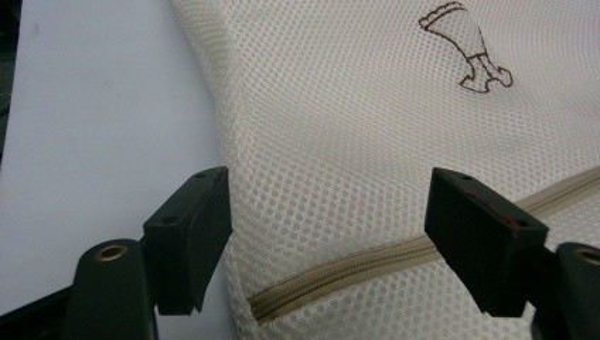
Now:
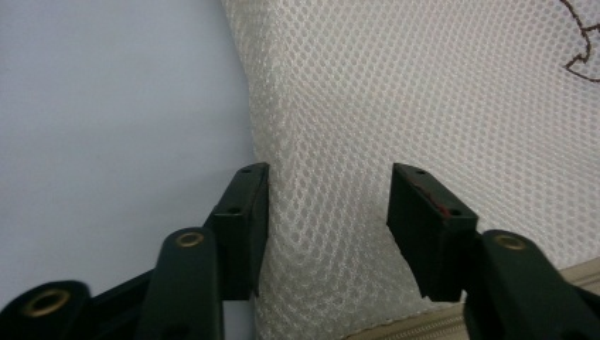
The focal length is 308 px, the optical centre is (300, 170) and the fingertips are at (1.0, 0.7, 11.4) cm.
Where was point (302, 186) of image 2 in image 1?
[264, 189]
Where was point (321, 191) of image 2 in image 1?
[286, 193]
